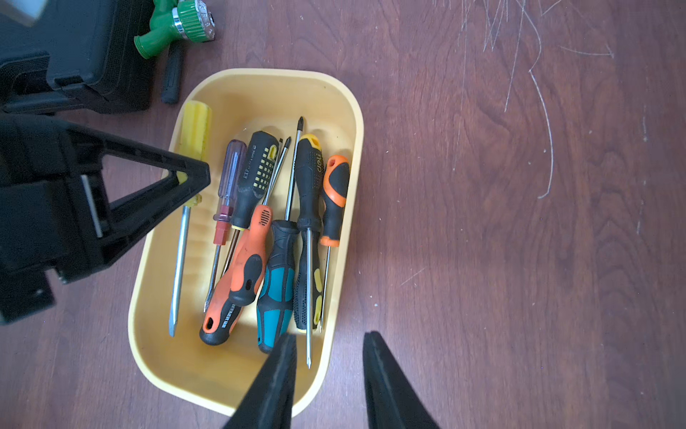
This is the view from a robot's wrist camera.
Relative to the fingertips, the closer of the black grip at (x=171, y=78) and the yellow storage box at (x=356, y=122) is the yellow storage box.
In this camera frame, the fingers aim at the green tap fitting at (x=178, y=22) once they move up.
The gripper's remaining advance to be level with the green tap fitting at (x=178, y=22) is 27 cm.
